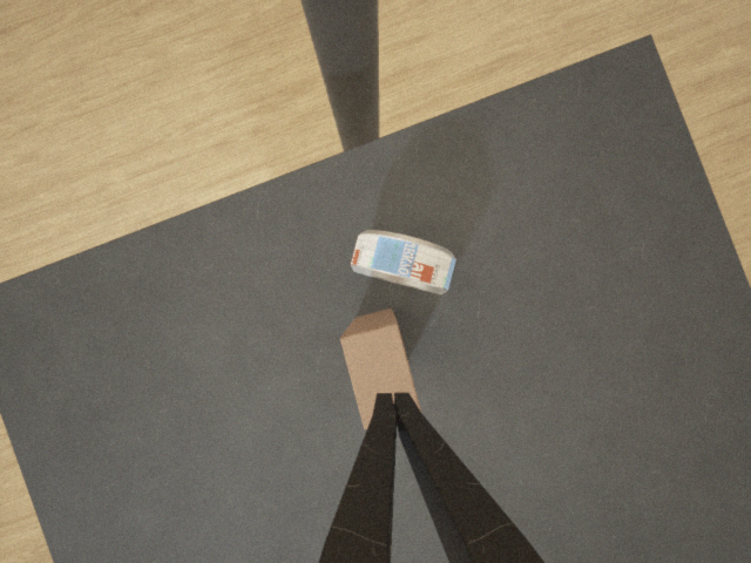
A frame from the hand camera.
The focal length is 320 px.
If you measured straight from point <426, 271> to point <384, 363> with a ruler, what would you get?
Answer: 7.7 cm.
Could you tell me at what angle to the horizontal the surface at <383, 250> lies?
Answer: 26 deg.
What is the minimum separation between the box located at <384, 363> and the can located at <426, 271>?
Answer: 2.5 cm.
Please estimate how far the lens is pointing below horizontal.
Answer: 89 deg.
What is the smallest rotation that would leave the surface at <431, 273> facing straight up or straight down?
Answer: 30 deg.
